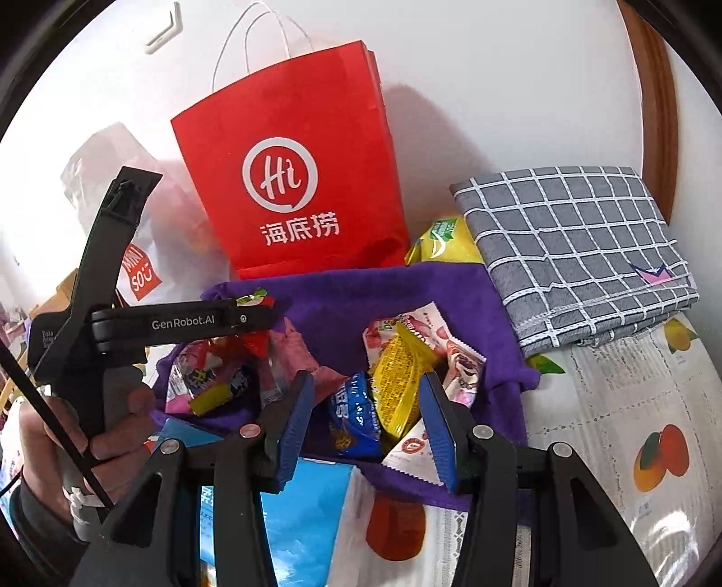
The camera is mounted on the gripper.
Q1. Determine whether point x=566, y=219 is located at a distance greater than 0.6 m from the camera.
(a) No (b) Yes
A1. a

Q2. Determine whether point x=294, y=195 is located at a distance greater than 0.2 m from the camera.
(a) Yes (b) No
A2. a

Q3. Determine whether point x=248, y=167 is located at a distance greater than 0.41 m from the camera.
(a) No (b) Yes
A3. a

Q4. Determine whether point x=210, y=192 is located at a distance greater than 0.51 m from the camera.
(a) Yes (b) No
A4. b

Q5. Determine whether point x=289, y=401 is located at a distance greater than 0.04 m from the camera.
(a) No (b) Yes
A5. b

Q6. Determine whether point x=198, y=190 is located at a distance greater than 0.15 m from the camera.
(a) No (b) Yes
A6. b

